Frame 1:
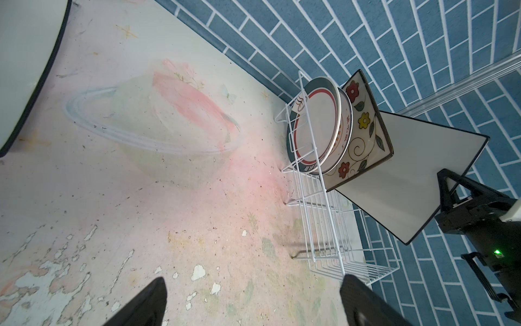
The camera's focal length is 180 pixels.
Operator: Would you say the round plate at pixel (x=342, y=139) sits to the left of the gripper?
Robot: No.
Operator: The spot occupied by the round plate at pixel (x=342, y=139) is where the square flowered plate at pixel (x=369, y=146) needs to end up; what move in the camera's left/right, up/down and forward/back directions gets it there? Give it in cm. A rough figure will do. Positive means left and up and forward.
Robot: (6, 1, -1)
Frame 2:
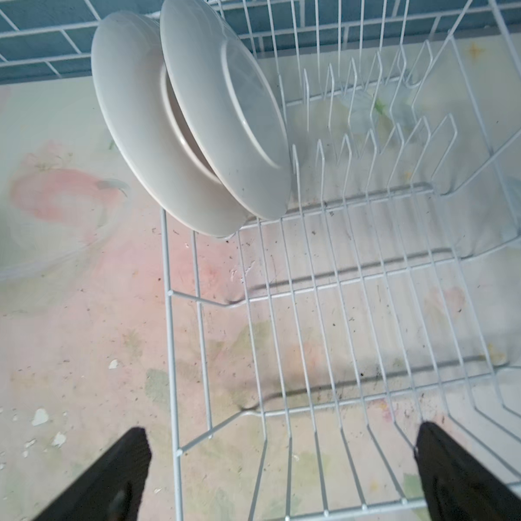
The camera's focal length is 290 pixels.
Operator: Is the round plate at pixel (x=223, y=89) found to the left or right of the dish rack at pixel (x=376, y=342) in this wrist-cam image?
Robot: left
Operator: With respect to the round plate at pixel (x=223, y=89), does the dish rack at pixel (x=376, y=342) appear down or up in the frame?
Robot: down
